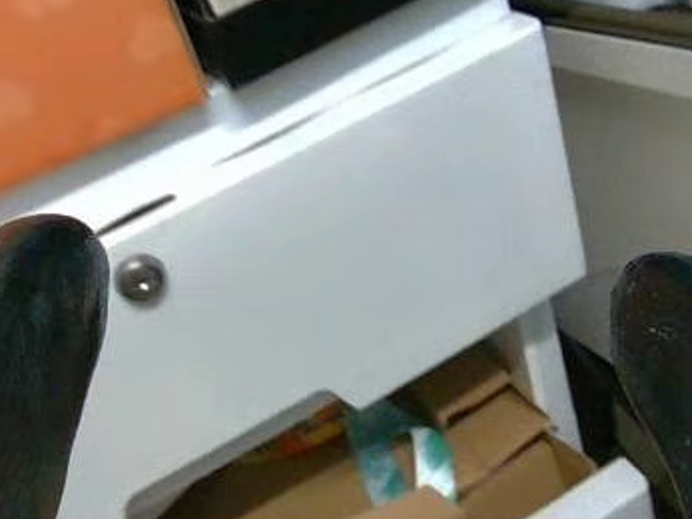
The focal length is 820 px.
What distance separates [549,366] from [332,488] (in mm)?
153

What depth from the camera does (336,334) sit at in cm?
39.0

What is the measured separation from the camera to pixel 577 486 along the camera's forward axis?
1.642 ft

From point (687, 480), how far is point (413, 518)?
0.426 meters

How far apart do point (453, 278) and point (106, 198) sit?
7.05 inches

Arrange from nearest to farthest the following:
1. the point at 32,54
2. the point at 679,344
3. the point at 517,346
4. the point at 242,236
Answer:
the point at 679,344 < the point at 32,54 < the point at 242,236 < the point at 517,346

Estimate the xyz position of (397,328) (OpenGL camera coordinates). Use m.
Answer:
(0.025, -0.034, -0.408)

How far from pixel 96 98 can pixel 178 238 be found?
6.5 cm

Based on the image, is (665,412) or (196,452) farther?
(196,452)

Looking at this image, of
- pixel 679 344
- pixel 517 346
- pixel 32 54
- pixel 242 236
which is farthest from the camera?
pixel 517 346

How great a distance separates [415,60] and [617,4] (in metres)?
0.100

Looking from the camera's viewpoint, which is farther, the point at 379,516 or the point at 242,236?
the point at 379,516

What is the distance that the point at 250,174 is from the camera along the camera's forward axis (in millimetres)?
336

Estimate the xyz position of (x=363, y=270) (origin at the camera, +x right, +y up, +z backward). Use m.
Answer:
(0.008, -0.005, -0.384)

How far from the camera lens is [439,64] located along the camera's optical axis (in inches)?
14.45

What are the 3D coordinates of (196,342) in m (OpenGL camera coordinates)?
(-0.066, -0.036, -0.354)

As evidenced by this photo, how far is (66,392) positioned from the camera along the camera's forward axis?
8.5 centimetres

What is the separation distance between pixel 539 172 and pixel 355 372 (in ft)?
0.448

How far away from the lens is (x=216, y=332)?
0.358 metres

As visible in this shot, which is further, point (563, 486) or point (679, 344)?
point (563, 486)

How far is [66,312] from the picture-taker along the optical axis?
0.274ft

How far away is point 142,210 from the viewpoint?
333mm

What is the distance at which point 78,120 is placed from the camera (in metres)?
0.302
